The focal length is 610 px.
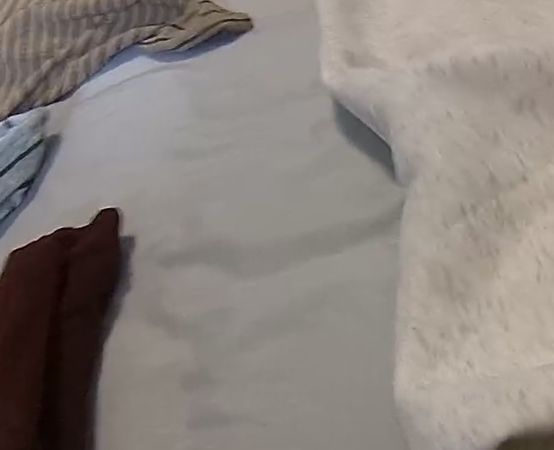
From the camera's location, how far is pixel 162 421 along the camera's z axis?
23.7cm

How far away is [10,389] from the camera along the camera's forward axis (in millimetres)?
229

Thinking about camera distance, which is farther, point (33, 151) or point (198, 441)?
point (33, 151)

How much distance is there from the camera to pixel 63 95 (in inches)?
18.81

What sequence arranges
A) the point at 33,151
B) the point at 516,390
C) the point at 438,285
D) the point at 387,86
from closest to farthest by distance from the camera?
the point at 516,390, the point at 438,285, the point at 387,86, the point at 33,151

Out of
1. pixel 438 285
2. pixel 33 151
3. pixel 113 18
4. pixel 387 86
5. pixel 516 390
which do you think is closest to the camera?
pixel 516 390

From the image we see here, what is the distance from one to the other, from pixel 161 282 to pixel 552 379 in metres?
0.19

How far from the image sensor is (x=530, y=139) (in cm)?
22.5

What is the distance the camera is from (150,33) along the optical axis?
17.82 inches

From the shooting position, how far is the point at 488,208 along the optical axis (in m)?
0.22

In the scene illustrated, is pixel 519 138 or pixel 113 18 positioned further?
pixel 113 18

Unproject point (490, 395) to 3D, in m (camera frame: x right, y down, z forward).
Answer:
(0.058, 0.046, 0.155)

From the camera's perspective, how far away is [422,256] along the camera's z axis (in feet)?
0.70

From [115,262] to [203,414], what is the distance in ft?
0.33

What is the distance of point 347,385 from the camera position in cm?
21.6

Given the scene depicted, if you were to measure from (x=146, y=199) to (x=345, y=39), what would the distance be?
0.451 ft

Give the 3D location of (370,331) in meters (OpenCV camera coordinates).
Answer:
(0.035, 0.040, 0.227)

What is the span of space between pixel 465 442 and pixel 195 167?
0.23 m

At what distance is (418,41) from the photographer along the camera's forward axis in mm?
323

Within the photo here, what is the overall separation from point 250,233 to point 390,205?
0.07 meters

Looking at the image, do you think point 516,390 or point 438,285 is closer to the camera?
point 516,390

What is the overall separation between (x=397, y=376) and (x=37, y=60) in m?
0.42

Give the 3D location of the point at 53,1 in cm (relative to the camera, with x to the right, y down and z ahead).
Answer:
(-20.3, -19.8, 48.7)
